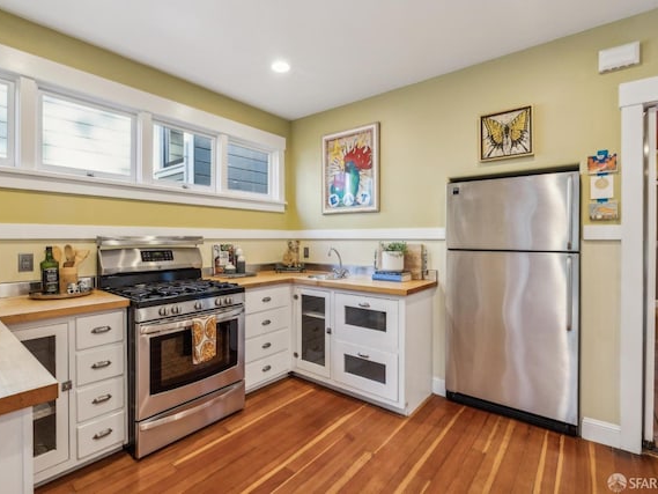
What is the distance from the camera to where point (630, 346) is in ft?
6.91

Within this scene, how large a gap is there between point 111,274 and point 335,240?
1956mm

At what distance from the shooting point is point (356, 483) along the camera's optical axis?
5.85 feet

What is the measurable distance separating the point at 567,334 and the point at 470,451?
37.3 inches

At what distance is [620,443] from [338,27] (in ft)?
9.95

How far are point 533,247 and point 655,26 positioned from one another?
4.57 feet

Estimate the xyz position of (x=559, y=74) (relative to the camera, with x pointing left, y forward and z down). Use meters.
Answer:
(-1.50, 2.35, -1.13)

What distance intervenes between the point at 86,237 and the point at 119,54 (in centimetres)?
133

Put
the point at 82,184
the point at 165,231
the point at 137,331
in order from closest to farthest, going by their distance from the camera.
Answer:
the point at 137,331 → the point at 82,184 → the point at 165,231

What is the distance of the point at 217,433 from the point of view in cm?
221

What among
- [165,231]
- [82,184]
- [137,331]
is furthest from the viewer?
[165,231]

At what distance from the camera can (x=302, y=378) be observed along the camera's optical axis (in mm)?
3069

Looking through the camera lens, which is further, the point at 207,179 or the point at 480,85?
the point at 207,179

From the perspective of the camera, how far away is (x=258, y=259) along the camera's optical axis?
11.5 feet

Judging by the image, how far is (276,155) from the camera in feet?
12.4

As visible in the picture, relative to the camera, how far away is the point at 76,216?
7.41 feet

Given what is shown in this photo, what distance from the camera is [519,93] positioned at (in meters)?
2.50

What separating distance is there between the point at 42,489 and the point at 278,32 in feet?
9.38

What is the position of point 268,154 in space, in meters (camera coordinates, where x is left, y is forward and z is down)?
(0.66, 3.78, -1.01)

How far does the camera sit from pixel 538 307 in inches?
92.0

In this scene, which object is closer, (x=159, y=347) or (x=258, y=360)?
(x=159, y=347)

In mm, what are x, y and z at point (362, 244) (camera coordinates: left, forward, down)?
(-309, 3306, -22)
